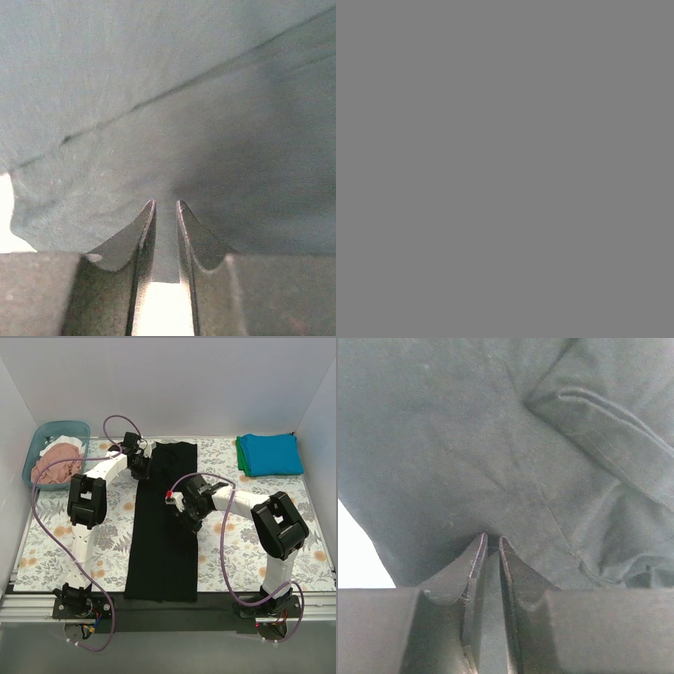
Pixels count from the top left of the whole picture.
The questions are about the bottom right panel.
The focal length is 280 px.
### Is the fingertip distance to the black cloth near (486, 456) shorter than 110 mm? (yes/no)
yes

